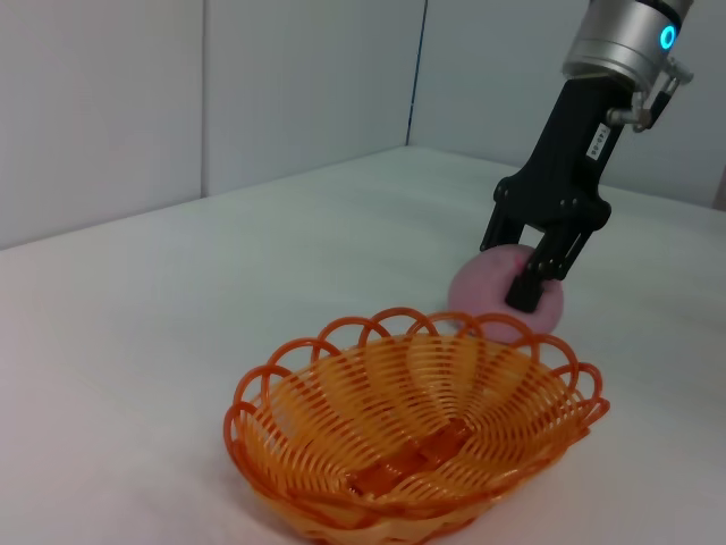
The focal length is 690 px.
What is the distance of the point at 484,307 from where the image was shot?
40.1 cm

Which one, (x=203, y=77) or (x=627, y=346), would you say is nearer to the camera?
(x=627, y=346)

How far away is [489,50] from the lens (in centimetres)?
80.3

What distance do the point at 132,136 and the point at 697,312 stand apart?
16.47 inches

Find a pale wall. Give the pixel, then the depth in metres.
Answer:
[295, 91], 0.655 metres

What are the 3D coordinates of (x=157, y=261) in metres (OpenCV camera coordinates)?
(-0.134, -0.010, 0.467)

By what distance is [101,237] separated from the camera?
0.496m

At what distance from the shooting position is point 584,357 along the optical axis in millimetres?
399

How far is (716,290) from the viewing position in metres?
0.515

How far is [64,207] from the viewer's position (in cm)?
48.7

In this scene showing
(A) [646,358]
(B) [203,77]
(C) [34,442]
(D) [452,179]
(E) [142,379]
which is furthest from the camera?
(D) [452,179]

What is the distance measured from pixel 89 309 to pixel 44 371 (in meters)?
0.067

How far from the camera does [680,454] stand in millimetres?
319

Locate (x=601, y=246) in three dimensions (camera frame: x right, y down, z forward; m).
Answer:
(0.207, -0.024, 0.585)

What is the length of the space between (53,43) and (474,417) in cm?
34.5

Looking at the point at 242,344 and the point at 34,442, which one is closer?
the point at 34,442

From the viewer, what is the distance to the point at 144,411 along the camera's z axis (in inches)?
12.29

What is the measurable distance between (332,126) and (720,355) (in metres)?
0.443
